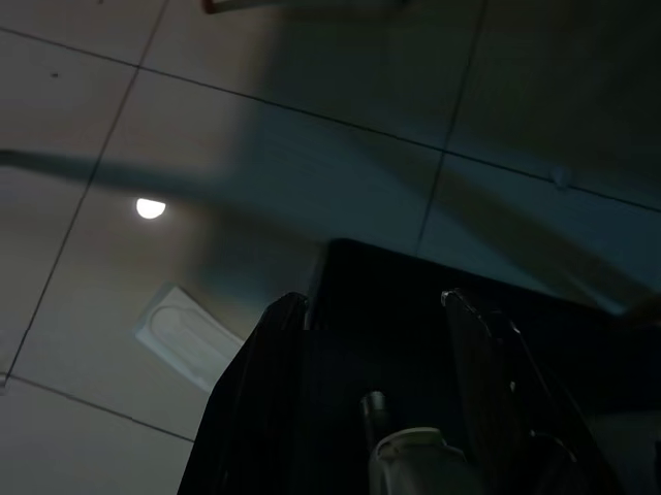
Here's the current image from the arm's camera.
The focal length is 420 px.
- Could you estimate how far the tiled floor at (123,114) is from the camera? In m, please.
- Roughly 0.689 m from the viewpoint.
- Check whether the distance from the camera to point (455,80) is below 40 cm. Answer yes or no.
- no
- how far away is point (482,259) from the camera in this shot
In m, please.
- The depth is 0.635 m.
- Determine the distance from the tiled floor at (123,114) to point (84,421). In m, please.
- Roughly 0.472 m.
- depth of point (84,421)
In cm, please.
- I'd say 57.9 cm.
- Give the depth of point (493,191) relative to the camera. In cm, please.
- 65.9 cm from the camera.
